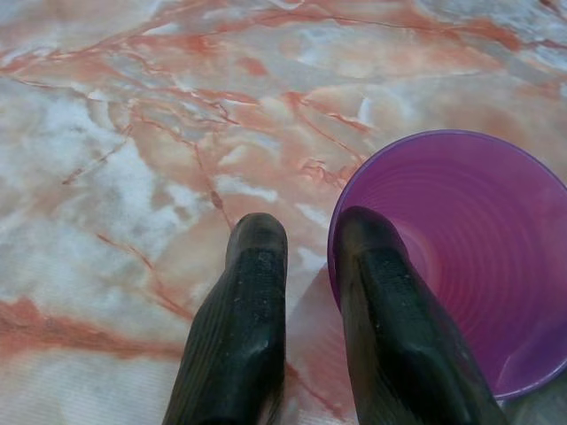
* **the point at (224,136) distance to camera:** 23.2 cm
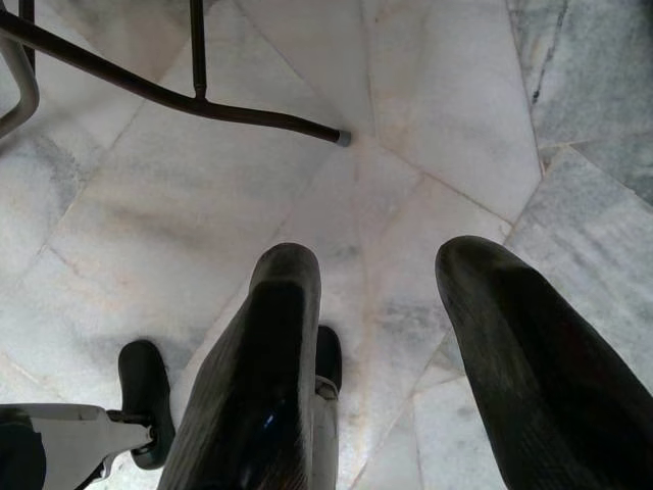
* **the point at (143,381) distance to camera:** 60.9 cm
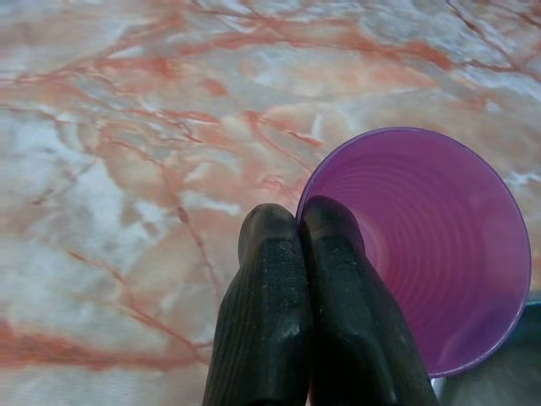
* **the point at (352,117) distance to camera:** 29.7 cm
